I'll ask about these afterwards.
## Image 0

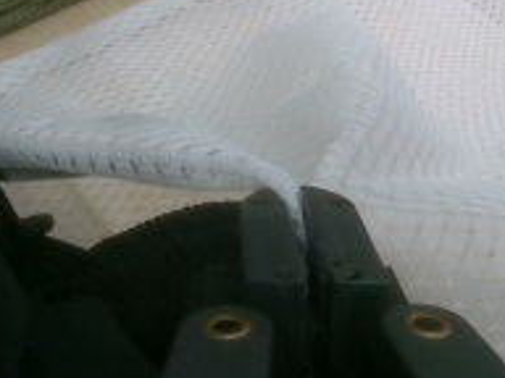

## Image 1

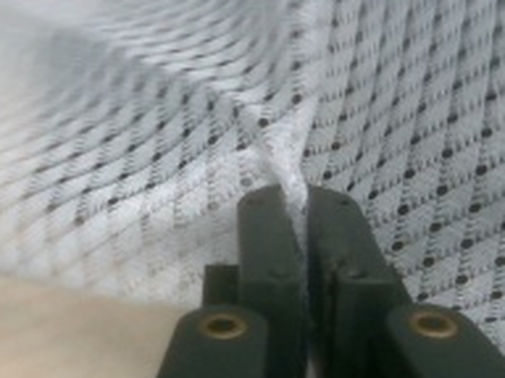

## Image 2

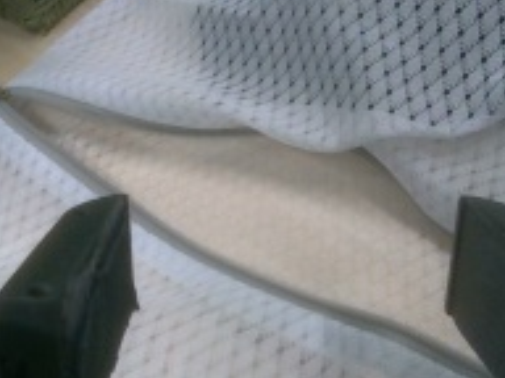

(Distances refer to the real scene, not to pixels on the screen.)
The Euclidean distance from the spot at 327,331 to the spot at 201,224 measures 2.4 inches.
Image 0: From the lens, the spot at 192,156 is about 5.7 inches away.
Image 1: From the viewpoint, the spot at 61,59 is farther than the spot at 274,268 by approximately 3.8 inches.
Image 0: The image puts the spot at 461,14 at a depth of 14.7 inches.
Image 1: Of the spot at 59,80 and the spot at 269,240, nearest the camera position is the spot at 269,240.
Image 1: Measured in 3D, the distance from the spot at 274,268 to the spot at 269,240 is 0.3 inches.
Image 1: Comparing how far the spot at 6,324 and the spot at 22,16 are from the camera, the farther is the spot at 22,16.
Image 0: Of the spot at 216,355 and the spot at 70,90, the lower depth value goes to the spot at 216,355.
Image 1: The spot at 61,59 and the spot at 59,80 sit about 0.3 inches from each other.
